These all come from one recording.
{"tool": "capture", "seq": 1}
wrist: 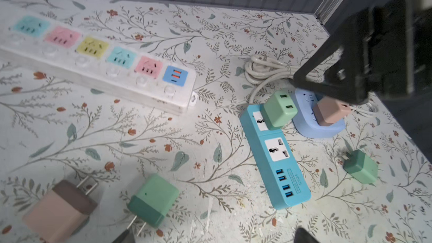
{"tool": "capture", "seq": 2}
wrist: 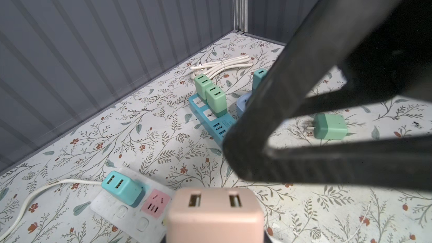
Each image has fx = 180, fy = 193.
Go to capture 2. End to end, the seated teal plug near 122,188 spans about 5.5 cm.
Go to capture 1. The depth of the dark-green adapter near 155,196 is 20.2 cm.
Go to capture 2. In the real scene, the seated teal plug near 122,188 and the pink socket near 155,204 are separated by 5.4 cm, point to point.
